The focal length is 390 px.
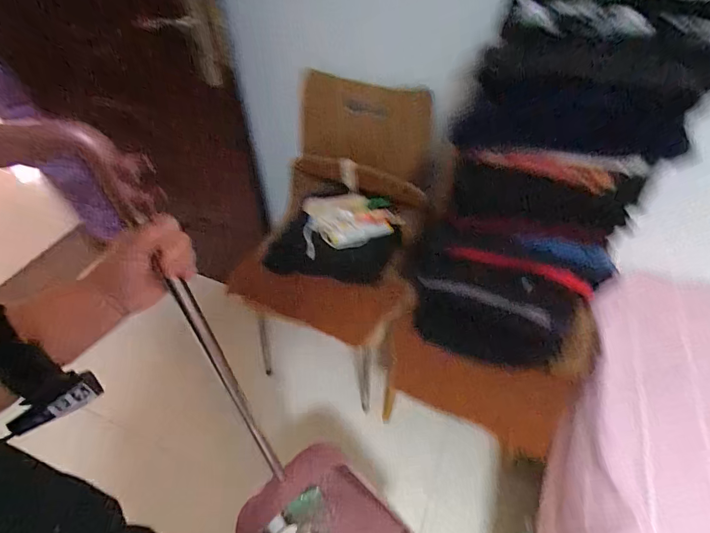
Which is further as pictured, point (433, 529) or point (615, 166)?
point (433, 529)

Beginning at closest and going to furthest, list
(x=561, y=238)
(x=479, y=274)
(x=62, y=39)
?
(x=561, y=238) < (x=479, y=274) < (x=62, y=39)

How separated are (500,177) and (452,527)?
35.34 inches

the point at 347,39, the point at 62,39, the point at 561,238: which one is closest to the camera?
the point at 347,39

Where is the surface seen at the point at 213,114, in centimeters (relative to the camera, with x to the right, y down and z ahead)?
(-35.8, -38.4, 97.8)

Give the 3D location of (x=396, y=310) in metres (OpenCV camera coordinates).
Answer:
(0.102, 0.110, 0.956)

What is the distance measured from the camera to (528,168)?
2.160 ft

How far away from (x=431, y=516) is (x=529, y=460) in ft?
0.996

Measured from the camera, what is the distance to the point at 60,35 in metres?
0.921

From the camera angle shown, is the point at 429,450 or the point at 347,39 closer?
the point at 347,39

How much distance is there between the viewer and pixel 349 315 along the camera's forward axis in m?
0.998

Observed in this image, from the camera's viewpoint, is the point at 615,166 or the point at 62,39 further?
the point at 62,39

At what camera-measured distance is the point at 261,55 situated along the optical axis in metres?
0.748

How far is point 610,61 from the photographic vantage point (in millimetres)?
539

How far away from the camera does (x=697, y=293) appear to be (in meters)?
0.882

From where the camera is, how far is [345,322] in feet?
3.284

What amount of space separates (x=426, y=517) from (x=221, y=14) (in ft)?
4.087

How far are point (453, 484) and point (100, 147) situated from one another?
110.9cm

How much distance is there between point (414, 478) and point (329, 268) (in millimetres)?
647

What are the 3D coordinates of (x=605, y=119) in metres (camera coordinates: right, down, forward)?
(0.383, -0.224, 0.591)

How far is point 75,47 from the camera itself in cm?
92.8

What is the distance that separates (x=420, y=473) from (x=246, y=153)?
100.1 centimetres

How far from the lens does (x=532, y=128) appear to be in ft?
2.078
